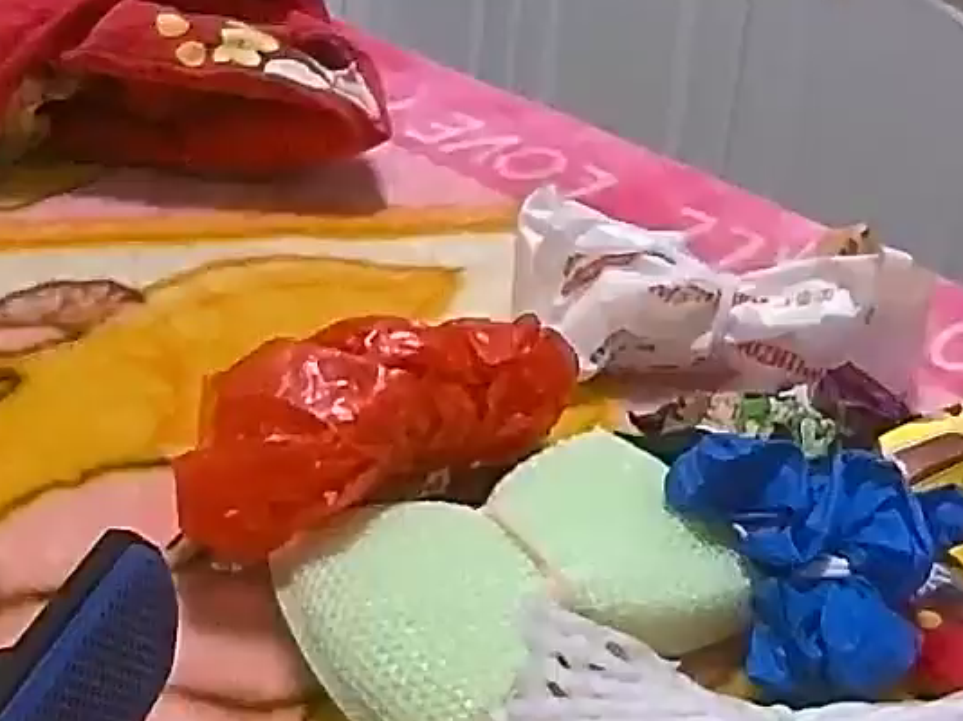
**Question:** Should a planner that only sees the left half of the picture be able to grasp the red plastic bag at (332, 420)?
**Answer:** yes

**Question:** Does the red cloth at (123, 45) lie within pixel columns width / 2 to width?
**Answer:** no

